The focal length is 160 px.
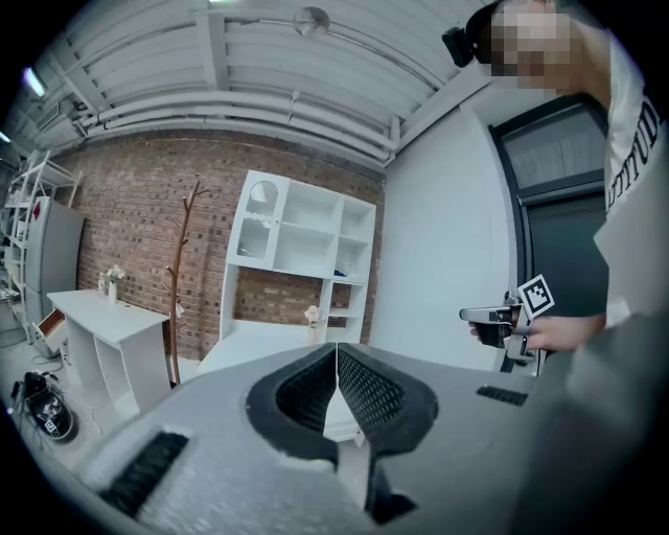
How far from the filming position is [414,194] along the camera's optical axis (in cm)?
128.3

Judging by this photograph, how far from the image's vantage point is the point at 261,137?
123.1cm

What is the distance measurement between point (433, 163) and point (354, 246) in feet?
3.35

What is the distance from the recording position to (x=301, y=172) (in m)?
1.36

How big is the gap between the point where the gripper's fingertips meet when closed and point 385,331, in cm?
145.5

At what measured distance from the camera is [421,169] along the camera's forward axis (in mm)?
1210

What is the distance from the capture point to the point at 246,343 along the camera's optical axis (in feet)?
2.99

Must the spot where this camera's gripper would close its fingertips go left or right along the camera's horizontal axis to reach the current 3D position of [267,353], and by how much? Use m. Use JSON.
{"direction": "left", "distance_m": 0.423}

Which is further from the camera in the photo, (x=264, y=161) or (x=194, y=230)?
(x=264, y=161)

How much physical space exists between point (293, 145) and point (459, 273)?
1.82 meters

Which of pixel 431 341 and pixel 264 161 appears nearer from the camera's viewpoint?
pixel 431 341

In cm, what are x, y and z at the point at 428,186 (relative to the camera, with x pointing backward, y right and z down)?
(-114.6, 79.3, -68.6)

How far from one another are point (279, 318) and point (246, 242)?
69.3cm

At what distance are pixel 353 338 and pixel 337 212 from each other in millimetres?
999

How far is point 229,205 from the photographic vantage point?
1147 millimetres

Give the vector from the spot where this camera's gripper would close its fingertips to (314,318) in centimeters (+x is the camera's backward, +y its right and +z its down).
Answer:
(-91.1, -14.5, 29.0)

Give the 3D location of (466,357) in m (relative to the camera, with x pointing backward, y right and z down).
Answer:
(-0.690, 0.775, 0.536)

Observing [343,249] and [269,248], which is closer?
[269,248]

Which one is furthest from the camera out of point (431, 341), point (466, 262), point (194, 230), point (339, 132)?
point (339, 132)

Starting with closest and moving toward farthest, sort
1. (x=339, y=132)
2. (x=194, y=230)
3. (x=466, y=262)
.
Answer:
(x=466, y=262) → (x=194, y=230) → (x=339, y=132)

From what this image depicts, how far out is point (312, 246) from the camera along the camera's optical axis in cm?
129.9

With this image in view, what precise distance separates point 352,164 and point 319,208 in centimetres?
74.2

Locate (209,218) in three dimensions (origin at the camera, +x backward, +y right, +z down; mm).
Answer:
(-1089, -1046, -402)

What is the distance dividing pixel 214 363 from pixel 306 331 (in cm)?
74.7

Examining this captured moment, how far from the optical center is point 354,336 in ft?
3.91

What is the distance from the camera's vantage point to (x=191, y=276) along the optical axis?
1.04m

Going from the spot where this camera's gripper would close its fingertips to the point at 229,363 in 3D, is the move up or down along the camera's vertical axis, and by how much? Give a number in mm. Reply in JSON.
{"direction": "down", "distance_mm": 447}
